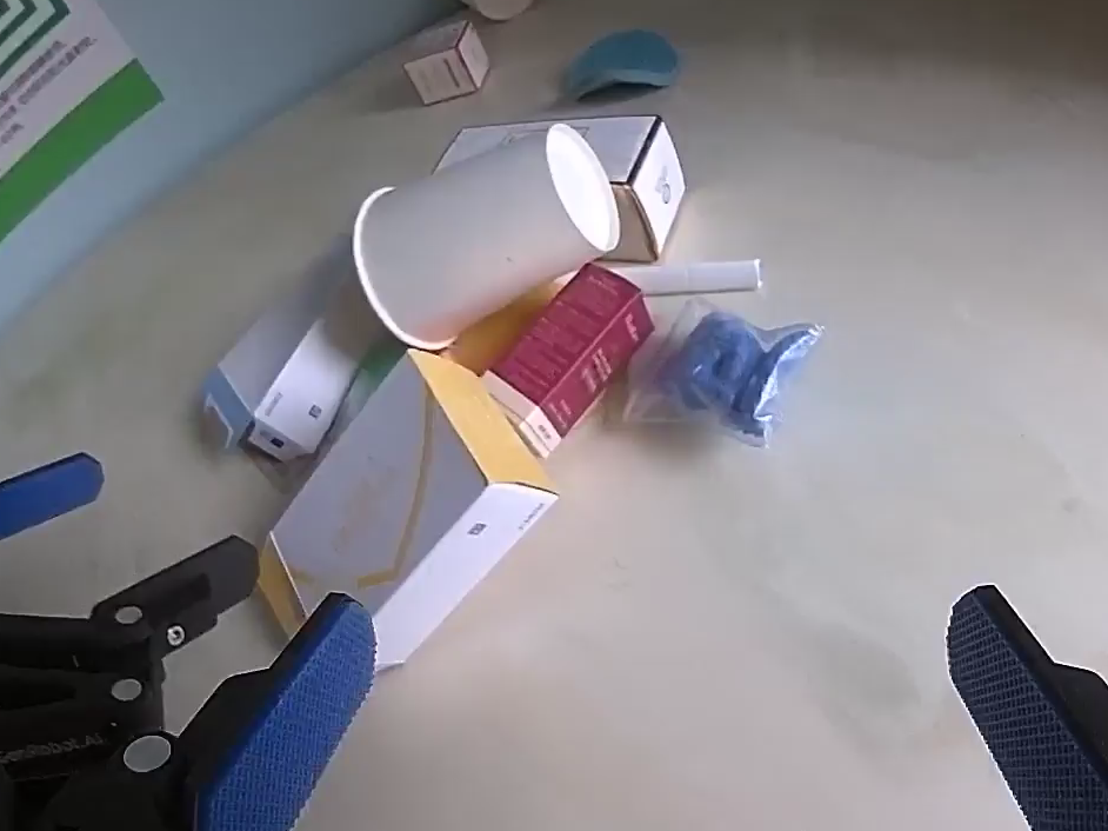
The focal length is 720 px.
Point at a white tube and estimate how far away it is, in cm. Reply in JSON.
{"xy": [693, 273], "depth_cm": 32.8}
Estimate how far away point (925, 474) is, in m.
0.257
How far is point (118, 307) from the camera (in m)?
0.534
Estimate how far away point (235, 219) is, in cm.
53.2
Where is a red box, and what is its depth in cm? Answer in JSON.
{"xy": [594, 321], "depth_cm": 28.0}
